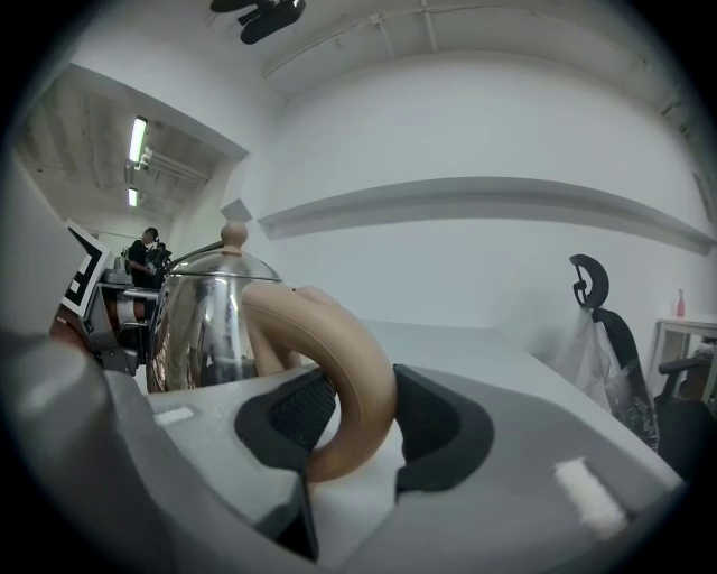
spatial distance the tan loop handle at pixel (357,375) to the point at (447,362): 35.3 centimeters
the point at (419,305) observed depth: 76.4 centimeters
larger camera distance the tan loop handle at pixel (357,375) or the point at (464,292): the point at (464,292)
direct distance the point at (466,182)–the point at (491,237): 26.5 centimeters
farthest of the point at (491,237) and the point at (447,362): the point at (491,237)
the point at (466,182) depth from viewpoint: 59.6 centimeters
the point at (369,274) camera range: 87.2 centimeters
